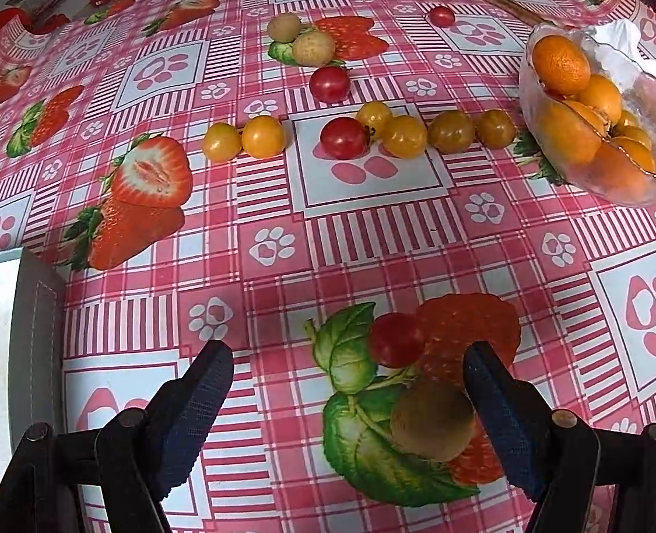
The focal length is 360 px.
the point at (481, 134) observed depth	162 mm
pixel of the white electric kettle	not in view
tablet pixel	no tablet in this image
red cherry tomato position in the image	(396, 340)
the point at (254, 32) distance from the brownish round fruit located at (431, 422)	284 mm
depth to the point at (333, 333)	133 mm
